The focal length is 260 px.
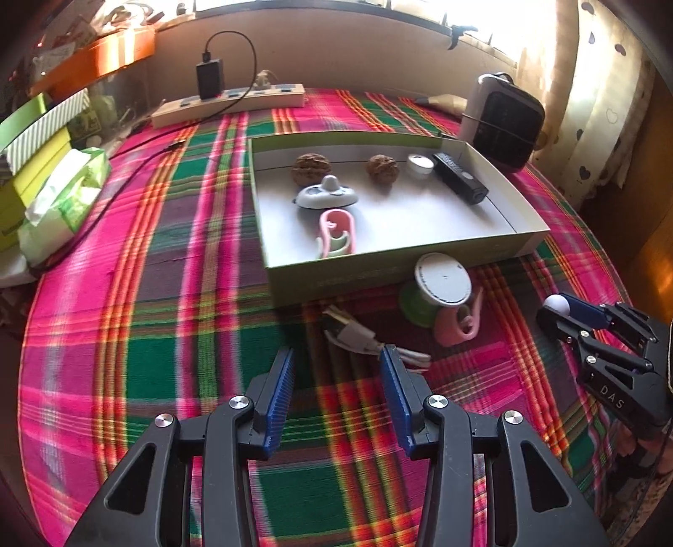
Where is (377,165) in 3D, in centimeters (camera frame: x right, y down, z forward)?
(3.3, -10.4, 20.3)

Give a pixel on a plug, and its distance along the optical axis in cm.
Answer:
(358, 337), 12.9 cm

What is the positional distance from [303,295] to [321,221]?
0.163 feet

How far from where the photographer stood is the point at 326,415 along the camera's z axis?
117mm

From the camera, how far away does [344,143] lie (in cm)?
21.7

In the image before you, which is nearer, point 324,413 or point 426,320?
point 324,413

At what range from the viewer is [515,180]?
300mm

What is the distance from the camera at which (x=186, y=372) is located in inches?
4.62

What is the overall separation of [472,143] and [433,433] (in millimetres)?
351

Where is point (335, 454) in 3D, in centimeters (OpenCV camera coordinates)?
(-0.2, 8.0, 10.6)

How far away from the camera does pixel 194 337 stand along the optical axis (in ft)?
0.42

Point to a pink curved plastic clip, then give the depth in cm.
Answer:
(459, 324), 13.7 cm

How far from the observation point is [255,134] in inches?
10.30

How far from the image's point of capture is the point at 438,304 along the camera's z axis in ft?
0.41

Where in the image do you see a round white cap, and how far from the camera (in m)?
(442, 280), 0.129 m

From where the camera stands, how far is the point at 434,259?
5.34 inches

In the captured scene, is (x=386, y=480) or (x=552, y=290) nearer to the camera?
(x=386, y=480)

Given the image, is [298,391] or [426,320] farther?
[426,320]

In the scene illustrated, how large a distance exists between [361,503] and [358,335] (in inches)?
3.43

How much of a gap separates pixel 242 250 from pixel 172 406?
107mm
